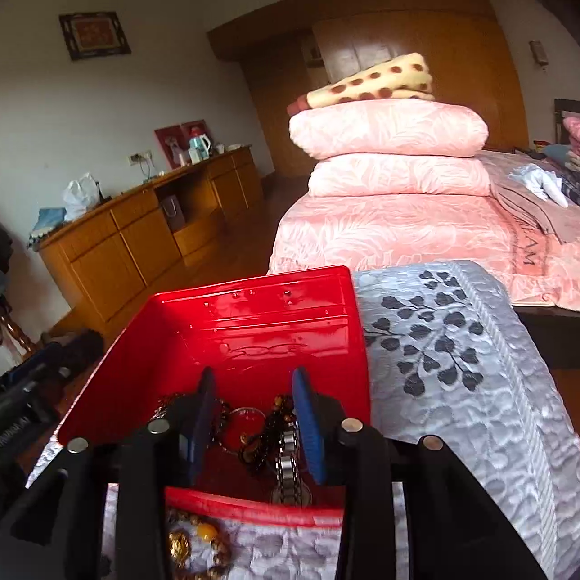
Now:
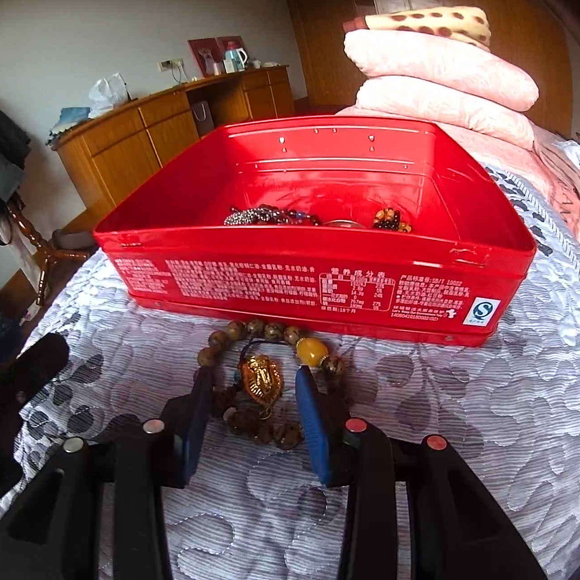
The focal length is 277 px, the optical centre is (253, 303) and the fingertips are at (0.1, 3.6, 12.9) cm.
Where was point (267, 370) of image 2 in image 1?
[179, 541]
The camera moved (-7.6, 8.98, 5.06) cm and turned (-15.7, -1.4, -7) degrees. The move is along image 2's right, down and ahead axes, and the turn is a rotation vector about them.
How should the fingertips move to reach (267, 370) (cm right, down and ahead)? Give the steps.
Match in image 1: (179, 541)
Lens distortion: too large to triangulate
Estimated depth ≈ 13.2 cm
Right of the camera = (x − centre x) × depth / focal length = (267 − 253) × 13.2 / 277 = 0.7 cm
Down from the camera = (y − centre y) × depth / focal length = (370 − 303) × 13.2 / 277 = 3.2 cm
Offset = (right, down, depth) − fingertips = (0.7, 3.2, 13.2) − (0.1, 3.6, 12.9) = (0.6, -0.4, 0.3) cm
Between the fingers? yes
